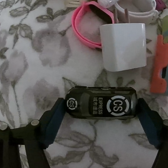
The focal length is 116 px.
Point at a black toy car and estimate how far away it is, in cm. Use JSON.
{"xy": [111, 106], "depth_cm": 9.3}
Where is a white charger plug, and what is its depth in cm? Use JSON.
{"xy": [122, 47], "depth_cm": 9.6}
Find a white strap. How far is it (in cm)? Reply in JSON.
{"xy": [138, 9], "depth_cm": 14.1}
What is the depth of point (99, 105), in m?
0.095
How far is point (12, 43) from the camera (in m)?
0.140
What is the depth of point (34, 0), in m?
0.154
